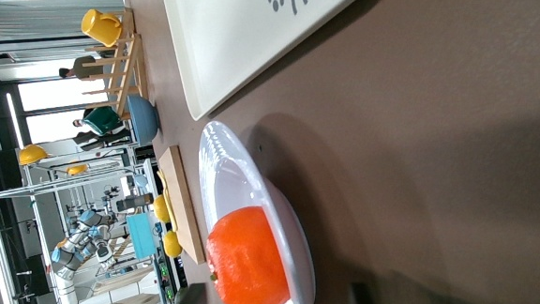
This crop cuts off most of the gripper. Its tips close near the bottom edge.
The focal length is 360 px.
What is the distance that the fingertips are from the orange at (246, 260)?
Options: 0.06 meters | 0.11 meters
0.06 meters
